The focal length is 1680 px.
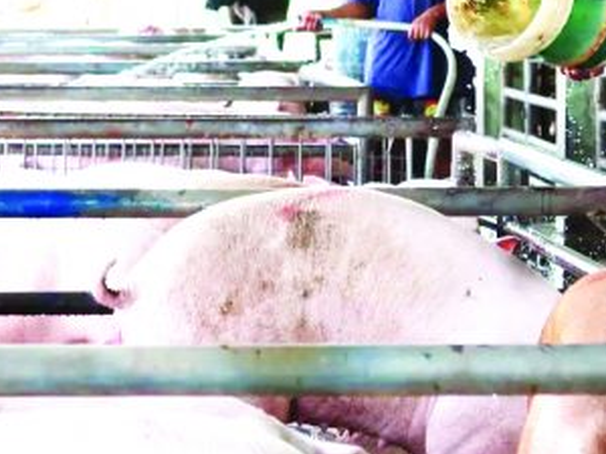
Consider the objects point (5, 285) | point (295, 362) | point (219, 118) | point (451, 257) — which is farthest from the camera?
point (219, 118)

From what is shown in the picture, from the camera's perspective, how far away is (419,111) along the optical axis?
6697mm

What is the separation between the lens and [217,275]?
3280 mm

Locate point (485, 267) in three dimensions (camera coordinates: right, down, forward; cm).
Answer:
(35, 8, 326)

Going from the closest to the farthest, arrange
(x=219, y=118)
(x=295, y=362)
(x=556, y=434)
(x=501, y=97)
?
(x=295, y=362) → (x=556, y=434) → (x=219, y=118) → (x=501, y=97)

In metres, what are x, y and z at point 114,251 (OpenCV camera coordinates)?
(-0.43, 0.06, 3.83)

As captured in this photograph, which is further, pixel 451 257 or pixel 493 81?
pixel 493 81

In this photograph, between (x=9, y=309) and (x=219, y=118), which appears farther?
(x=219, y=118)

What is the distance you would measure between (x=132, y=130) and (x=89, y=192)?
1393 millimetres

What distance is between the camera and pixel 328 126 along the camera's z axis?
188 inches

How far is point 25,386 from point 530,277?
1759 millimetres

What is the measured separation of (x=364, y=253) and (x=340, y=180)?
2.93 meters

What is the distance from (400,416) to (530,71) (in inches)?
150

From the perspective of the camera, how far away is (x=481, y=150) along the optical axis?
4541mm

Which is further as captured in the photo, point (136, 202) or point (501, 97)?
point (501, 97)

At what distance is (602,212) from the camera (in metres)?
3.38

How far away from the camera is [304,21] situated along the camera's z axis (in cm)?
699

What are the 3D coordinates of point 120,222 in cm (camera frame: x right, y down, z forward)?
(-43, -1, 396)

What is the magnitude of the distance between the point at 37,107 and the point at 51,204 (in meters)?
4.39

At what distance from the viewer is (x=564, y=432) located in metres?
2.49

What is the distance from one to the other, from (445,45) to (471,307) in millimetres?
2578

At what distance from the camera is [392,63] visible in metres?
6.69

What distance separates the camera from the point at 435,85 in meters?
6.74
